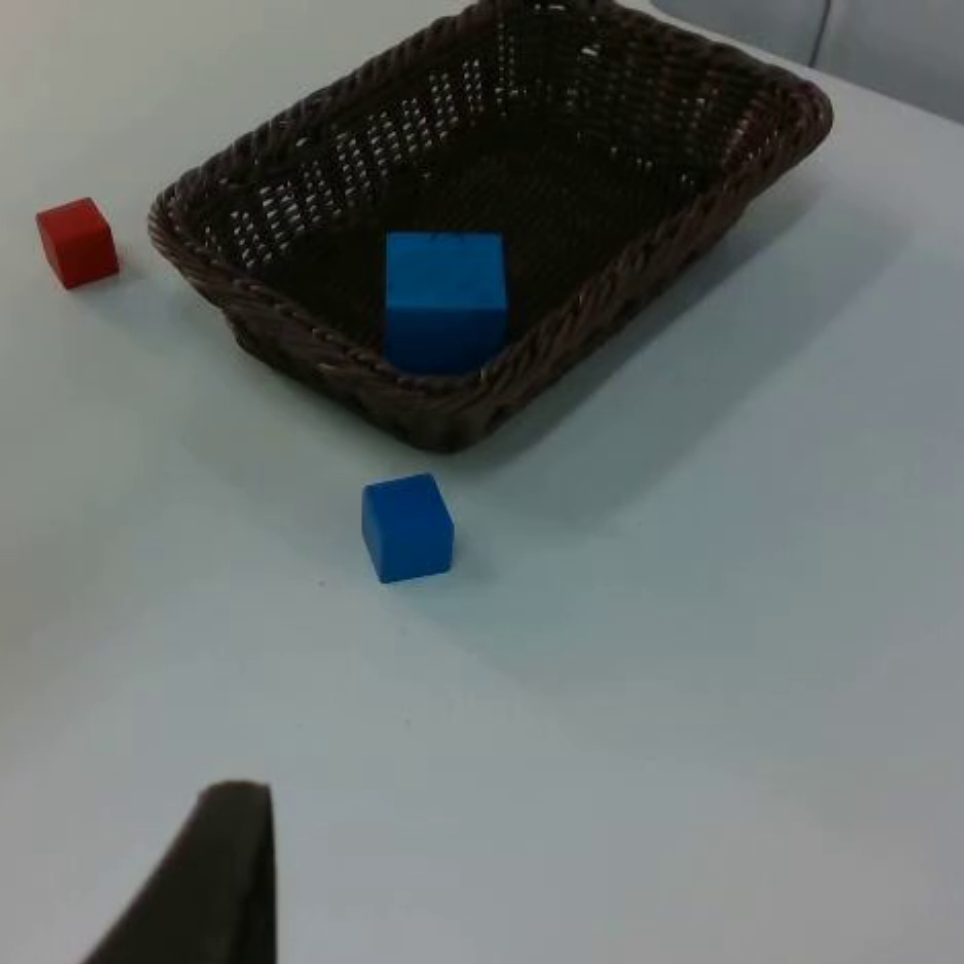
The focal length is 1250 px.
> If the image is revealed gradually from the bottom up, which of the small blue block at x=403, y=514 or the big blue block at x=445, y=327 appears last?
the big blue block
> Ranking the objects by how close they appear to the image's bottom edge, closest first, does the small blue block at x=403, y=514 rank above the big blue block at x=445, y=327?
yes
